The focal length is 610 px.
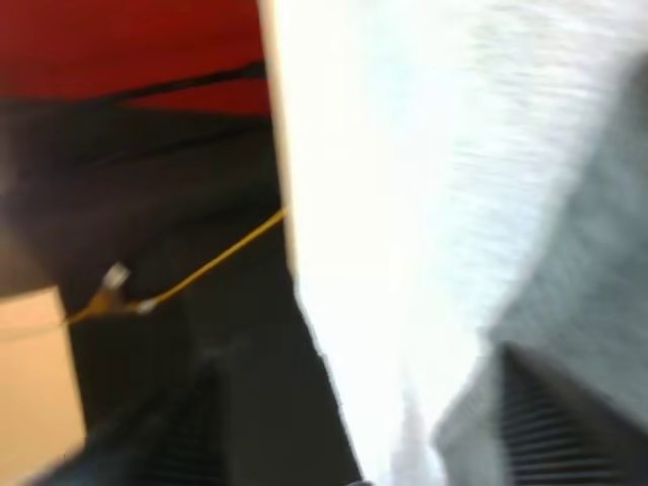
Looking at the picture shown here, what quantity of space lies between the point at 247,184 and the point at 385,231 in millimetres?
825

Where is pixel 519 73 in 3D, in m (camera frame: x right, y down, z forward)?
(0.065, -0.062, 0.214)

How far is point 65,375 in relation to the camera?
4.485ft

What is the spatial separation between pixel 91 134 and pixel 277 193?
14.19 inches

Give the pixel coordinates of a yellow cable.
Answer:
(208,265)

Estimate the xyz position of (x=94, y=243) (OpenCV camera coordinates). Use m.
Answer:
(-0.449, -0.018, 1.176)

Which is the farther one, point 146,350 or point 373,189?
point 146,350

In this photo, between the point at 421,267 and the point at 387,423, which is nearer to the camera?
the point at 421,267

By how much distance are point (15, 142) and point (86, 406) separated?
57.9 cm

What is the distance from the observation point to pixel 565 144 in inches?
7.82

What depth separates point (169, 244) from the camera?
1.218 metres

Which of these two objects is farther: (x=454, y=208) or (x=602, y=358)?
(x=454, y=208)

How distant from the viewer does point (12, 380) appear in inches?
53.16

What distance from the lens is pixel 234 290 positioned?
1209 millimetres

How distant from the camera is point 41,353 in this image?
134.5cm

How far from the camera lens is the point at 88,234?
1.157 meters

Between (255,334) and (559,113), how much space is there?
35.68 inches

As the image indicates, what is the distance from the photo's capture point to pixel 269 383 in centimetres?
100.4
